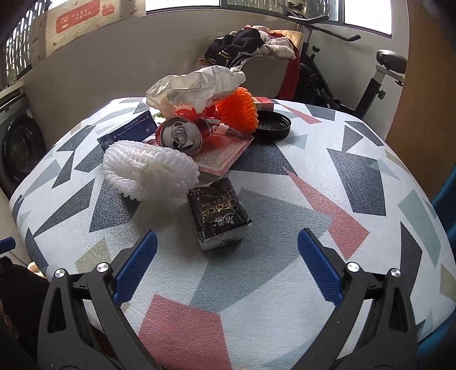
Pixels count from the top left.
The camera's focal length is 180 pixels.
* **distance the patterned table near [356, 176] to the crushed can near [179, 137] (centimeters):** 25
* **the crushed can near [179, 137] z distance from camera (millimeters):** 196
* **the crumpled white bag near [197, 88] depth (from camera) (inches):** 5
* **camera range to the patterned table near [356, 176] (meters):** 0.21
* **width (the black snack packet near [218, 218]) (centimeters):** 4
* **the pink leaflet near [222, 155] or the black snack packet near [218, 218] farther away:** pink leaflet
